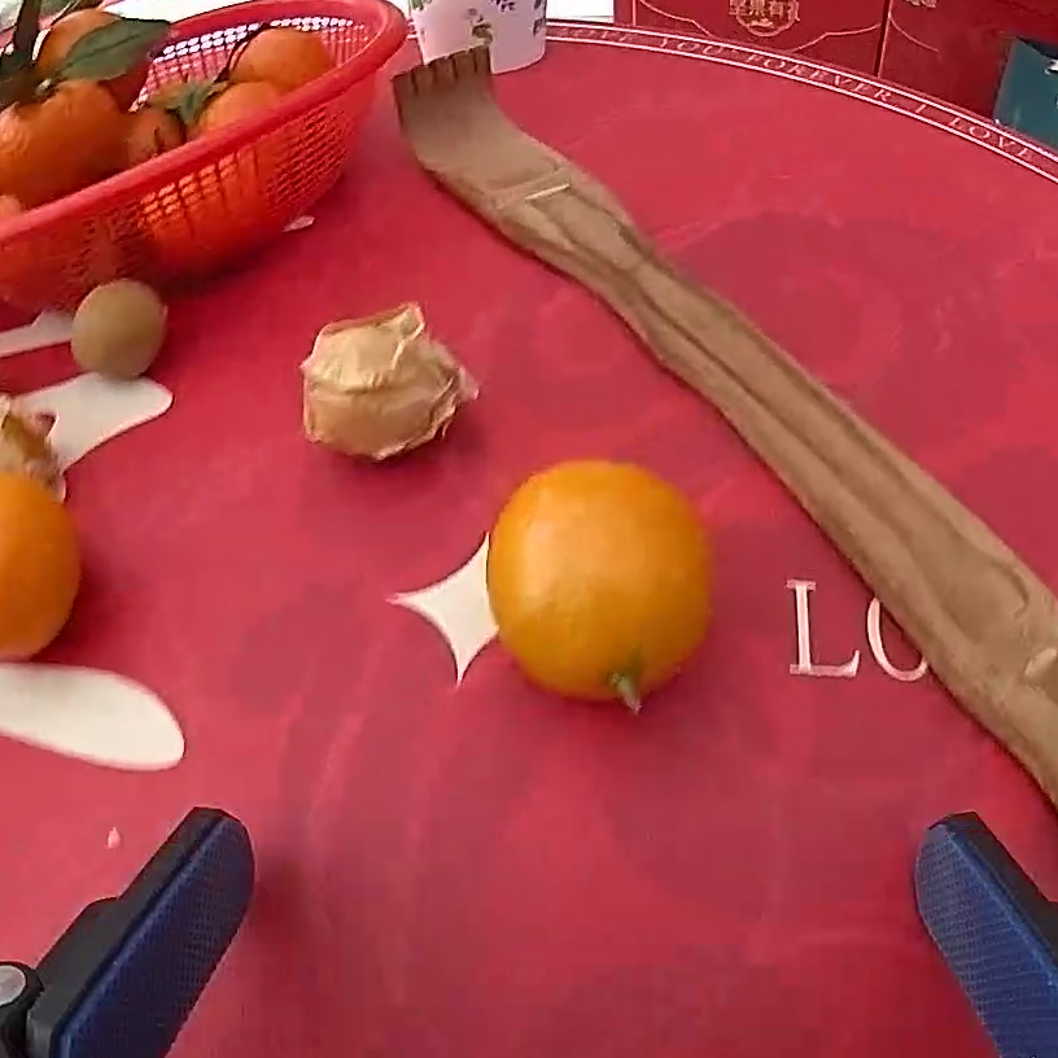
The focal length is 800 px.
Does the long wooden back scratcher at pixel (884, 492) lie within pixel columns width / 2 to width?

Yes

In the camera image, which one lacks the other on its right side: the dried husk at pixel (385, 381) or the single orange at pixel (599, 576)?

The single orange

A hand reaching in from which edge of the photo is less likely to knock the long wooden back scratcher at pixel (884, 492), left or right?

Left

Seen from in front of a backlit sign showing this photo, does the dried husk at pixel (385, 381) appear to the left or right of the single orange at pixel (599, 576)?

Left

